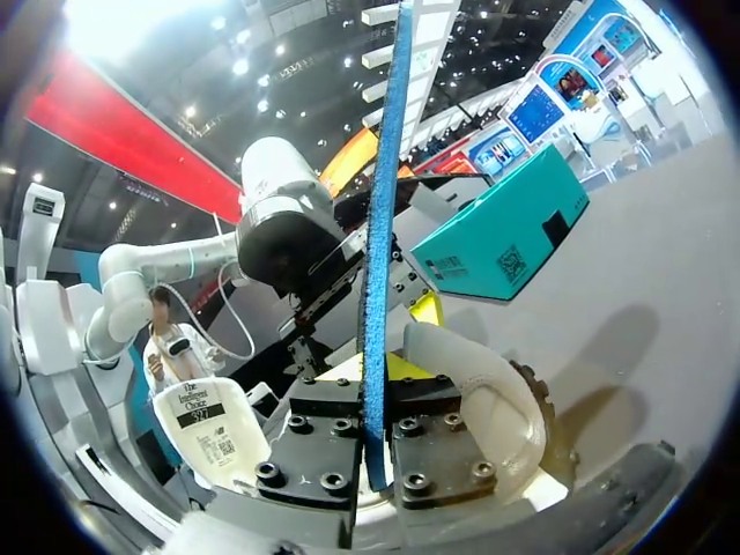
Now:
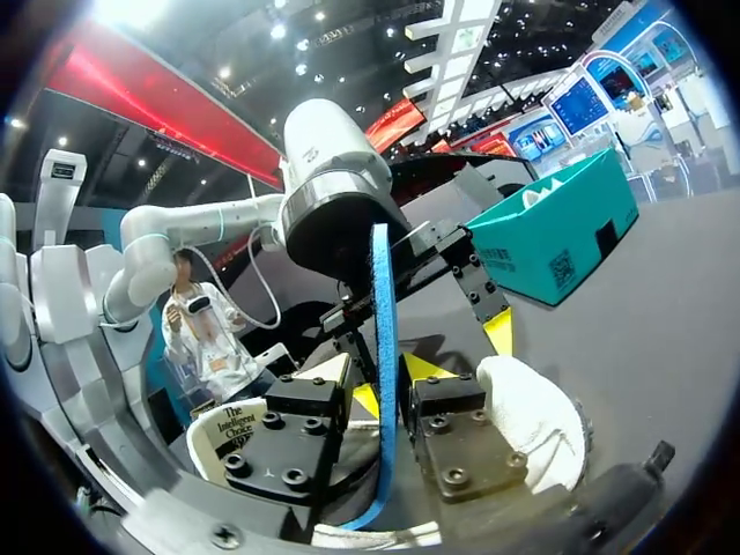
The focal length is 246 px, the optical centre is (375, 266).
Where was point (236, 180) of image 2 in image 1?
[205, 223]
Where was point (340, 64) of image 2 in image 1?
[301, 98]
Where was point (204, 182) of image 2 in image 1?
[174, 225]
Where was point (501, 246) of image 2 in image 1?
[451, 254]
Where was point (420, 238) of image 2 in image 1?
[349, 245]
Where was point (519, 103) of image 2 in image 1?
[477, 120]
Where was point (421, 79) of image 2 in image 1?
[379, 107]
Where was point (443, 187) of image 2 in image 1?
[406, 212]
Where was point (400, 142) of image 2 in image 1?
[363, 172]
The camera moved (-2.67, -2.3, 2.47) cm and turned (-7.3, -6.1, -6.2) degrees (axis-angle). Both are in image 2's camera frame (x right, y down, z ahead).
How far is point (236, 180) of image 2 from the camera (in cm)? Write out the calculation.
In image 1: (205, 223)
Lens distortion: too large to triangulate
Depth ~ 518.0 cm
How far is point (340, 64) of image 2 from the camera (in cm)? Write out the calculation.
In image 1: (301, 98)
Lens distortion: too large to triangulate
Depth ~ 396.7 cm
